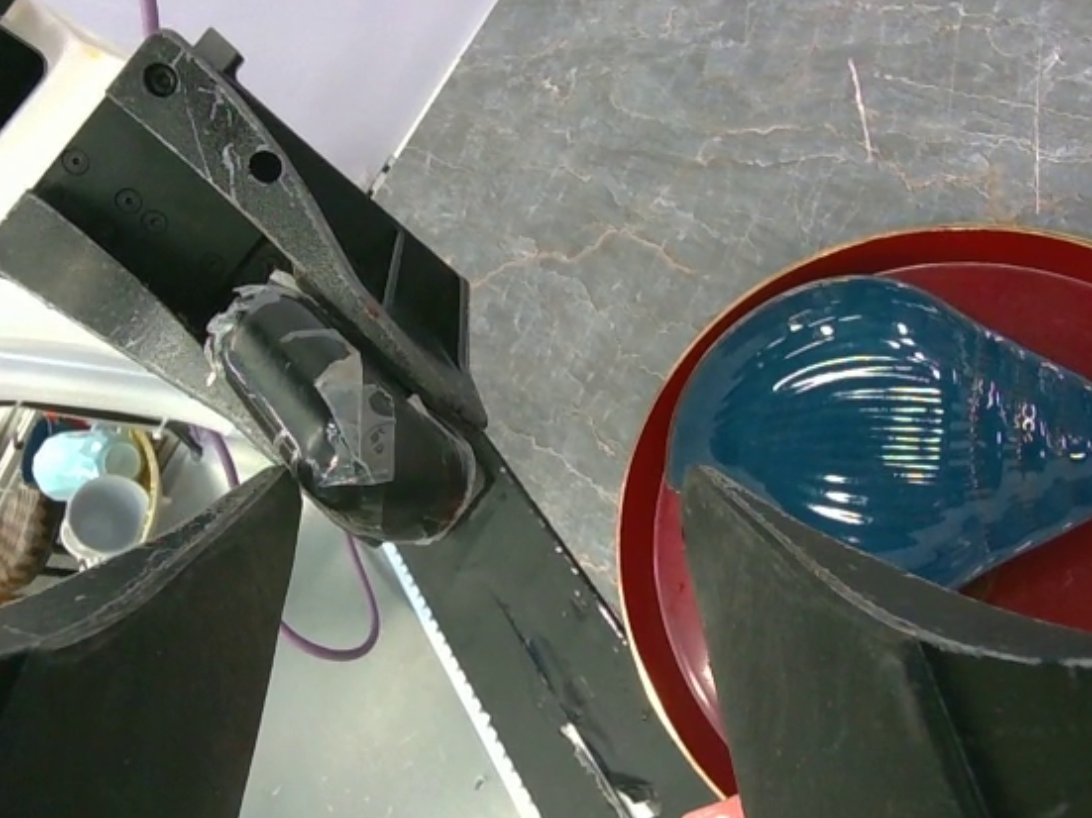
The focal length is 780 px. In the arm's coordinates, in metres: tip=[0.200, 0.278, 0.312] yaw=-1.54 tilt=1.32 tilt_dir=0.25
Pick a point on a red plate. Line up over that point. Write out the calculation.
Red plate: pixel (1055, 294)
Where the gripper would land: (489, 484)
Gap right in the picture ≈ 0.085 m
Gap up in the picture ≈ 0.123 m
Picture right, in the arm's axes = (cos(yaw), sin(yaw)) = (cos(-1.54), sin(-1.54)) = (0.031, -1.000)
Picture up, in the arm's axes = (-sin(yaw), cos(yaw)) = (1.000, 0.031)
Move = gap right * picture right + gap up * picture up = 0.085 * (0.031, -1.000) + 0.123 * (1.000, 0.031) = (0.126, -0.081) m
New position = tip + move = (0.200, 0.278) + (0.126, -0.081) = (0.326, 0.197) m
Distance to move = sqrt(0.126^2 + (-0.081)^2) = 0.150 m
Lined up already (within 0.02 m)? 0.150 >= 0.02, so no
